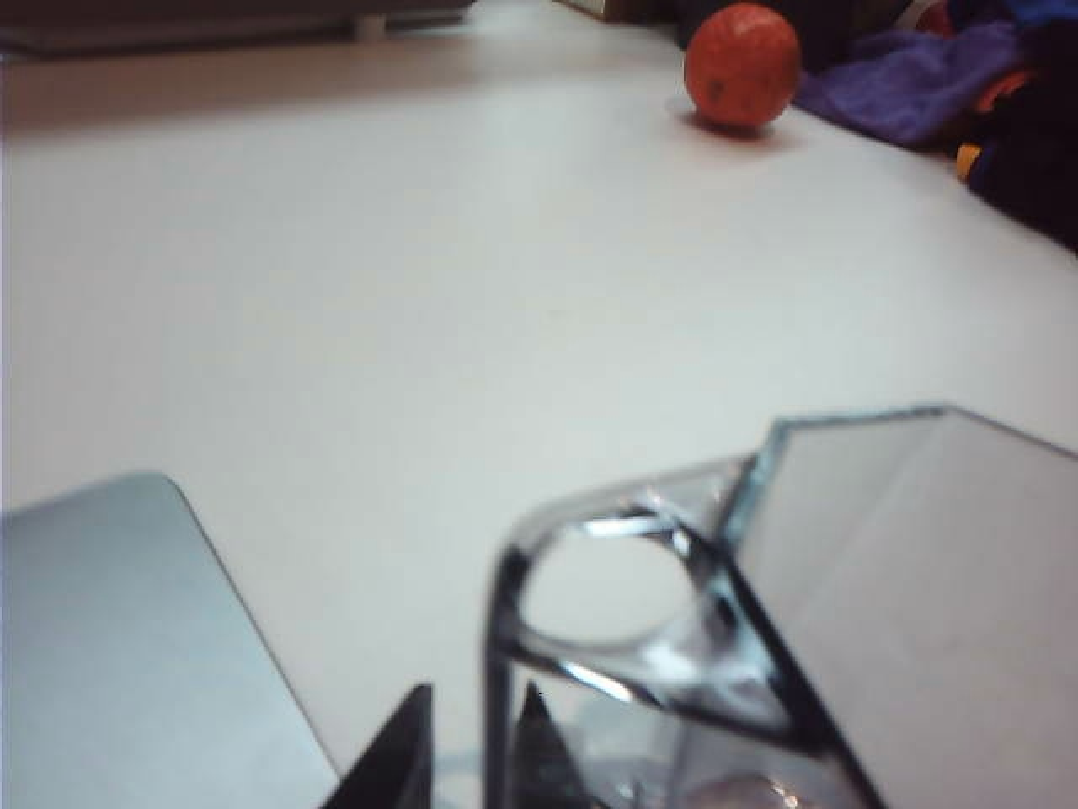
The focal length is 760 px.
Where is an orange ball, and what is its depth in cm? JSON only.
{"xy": [743, 58], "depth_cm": 49.5}
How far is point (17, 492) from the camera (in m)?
0.21
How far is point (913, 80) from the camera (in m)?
0.58
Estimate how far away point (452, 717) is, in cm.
17.9
